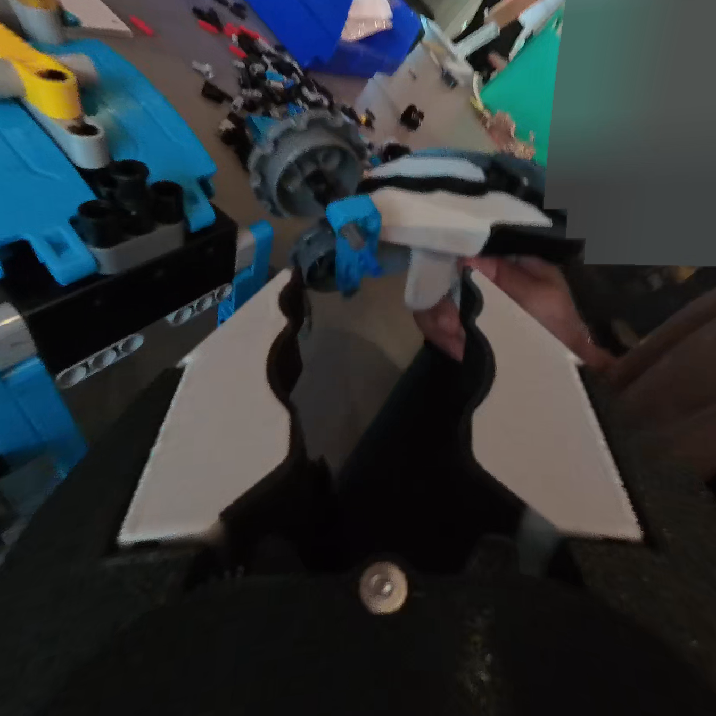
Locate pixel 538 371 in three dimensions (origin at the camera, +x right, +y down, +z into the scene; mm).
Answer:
(38, 3, 89)

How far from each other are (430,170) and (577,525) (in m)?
0.162

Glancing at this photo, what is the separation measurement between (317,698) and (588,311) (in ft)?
4.314

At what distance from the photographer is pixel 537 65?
1.123 metres

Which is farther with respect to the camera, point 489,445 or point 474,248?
point 474,248

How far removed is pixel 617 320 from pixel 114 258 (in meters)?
1.257

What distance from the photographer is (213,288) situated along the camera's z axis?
0.139 metres

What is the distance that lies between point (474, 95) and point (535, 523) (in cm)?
143.9

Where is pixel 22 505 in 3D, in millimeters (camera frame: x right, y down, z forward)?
(-104, 45, 150)

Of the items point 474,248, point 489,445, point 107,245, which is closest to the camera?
point 489,445

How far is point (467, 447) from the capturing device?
75 mm

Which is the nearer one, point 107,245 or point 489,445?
point 489,445

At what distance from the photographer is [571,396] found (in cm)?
8.2

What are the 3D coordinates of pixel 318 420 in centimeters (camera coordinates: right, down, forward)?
(-2.0, 3.3, 24.1)

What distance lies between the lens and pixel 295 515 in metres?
0.205

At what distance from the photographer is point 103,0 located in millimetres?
292

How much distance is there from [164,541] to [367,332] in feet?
0.811

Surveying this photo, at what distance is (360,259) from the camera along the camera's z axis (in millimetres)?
147

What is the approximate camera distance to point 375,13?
466 mm

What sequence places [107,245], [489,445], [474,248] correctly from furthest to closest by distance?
[474,248], [107,245], [489,445]

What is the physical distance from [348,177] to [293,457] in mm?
99

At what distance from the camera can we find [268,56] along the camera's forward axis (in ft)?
1.329

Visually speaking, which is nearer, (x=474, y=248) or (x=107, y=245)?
(x=107, y=245)
